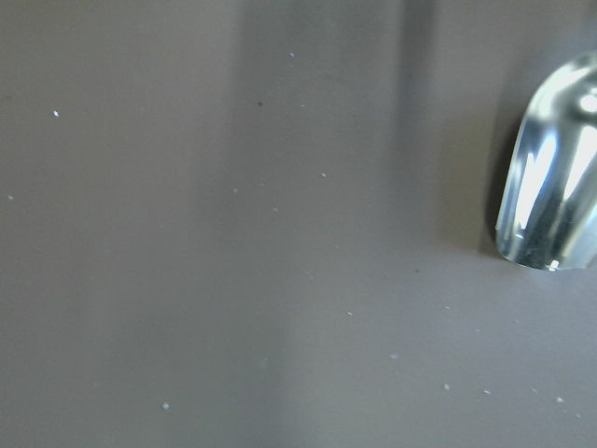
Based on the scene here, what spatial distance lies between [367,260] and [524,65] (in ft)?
0.613

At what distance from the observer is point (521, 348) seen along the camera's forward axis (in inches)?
12.17

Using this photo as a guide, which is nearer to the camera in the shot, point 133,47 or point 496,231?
point 496,231

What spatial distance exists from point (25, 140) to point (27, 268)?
3.68 inches

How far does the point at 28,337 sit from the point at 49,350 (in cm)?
1.8

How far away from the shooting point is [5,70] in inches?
12.54

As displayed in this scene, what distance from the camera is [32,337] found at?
30.7cm

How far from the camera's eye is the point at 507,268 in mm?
312

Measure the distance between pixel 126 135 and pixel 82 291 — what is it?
0.117 m

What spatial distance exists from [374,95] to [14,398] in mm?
338

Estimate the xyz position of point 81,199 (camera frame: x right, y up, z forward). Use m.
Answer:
(-0.158, 0.017, 0.313)

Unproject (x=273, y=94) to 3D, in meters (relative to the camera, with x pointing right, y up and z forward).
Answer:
(-0.019, 0.094, 0.318)

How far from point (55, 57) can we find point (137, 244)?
0.500 feet

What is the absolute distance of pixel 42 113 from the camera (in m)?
0.317

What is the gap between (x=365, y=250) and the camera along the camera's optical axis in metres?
0.312

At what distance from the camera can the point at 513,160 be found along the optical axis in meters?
0.290

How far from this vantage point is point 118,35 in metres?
0.320

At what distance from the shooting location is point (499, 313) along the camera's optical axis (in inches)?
12.22

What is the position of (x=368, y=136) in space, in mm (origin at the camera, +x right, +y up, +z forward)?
(51, 63, 317)
